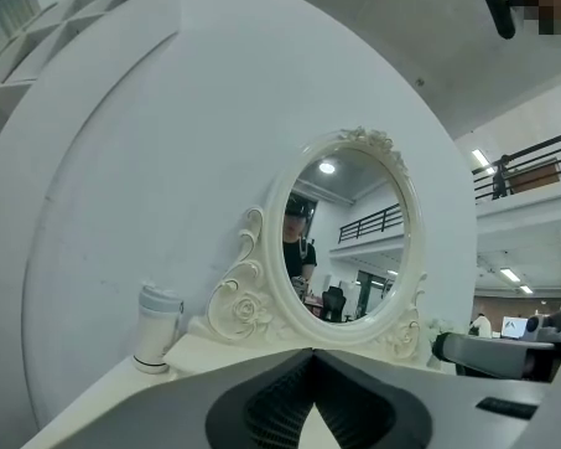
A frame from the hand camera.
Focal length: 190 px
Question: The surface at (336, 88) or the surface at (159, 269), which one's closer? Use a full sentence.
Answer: In this photo, of the surface at (159, 269) and the surface at (336, 88), the one closer to the camera is the surface at (159, 269).

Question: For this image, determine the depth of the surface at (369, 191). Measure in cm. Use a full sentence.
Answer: From the viewpoint of this photo, the surface at (369, 191) is 61.5 cm away.

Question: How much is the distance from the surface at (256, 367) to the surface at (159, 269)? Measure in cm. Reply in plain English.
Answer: Straight-line distance, the surface at (256, 367) to the surface at (159, 269): 47.3 cm.

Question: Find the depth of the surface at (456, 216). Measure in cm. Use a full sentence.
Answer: Relative to the camera, the surface at (456, 216) sits at a depth of 71.8 cm.

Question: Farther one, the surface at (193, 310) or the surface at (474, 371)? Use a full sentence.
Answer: Depth comparison of the surface at (193, 310) and the surface at (474, 371): the farther is the surface at (193, 310).

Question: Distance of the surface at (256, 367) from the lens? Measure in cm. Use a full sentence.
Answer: The surface at (256, 367) sits 7.6 cm from the camera.

